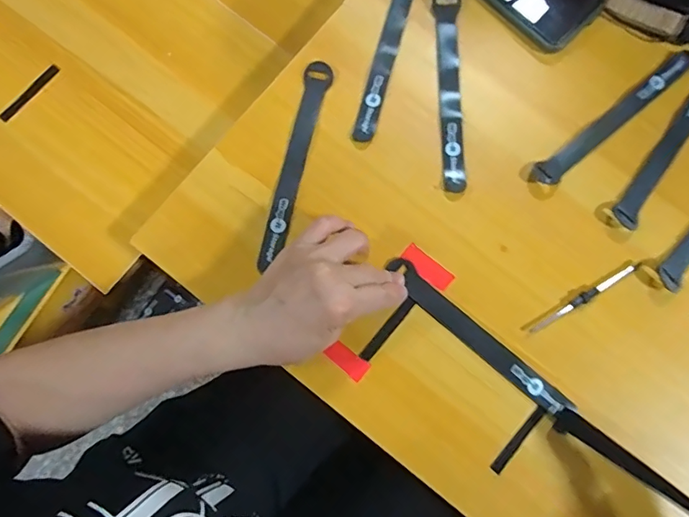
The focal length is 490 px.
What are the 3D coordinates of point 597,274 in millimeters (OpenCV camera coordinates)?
(219, 14, 409)

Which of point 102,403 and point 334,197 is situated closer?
point 102,403

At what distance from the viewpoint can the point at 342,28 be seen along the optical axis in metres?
0.475

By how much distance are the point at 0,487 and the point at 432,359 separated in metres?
0.369

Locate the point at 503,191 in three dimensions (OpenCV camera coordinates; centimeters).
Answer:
(14.3, -6.0, 43.2)

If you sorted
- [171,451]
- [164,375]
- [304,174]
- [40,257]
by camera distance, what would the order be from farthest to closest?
1. [40,257]
2. [171,451]
3. [304,174]
4. [164,375]

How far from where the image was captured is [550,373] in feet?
1.292

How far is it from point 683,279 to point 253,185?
1.252 feet

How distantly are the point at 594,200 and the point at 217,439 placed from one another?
43.6cm

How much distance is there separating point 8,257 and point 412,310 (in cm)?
54.3

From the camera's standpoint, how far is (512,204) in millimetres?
428

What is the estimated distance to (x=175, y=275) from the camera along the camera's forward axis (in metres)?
0.429

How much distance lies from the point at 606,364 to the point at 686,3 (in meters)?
0.344

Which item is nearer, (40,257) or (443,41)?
(443,41)

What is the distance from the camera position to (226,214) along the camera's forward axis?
0.438 meters

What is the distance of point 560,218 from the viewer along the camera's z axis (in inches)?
16.67

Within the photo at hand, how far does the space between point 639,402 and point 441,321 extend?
175 mm

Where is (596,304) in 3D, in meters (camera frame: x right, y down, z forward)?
(0.215, 0.039, 0.402)

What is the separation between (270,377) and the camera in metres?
0.520

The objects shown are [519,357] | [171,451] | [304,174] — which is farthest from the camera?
[171,451]

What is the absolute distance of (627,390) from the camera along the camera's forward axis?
0.386 m

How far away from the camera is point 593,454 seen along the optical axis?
1.255 feet

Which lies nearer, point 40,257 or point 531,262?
point 531,262
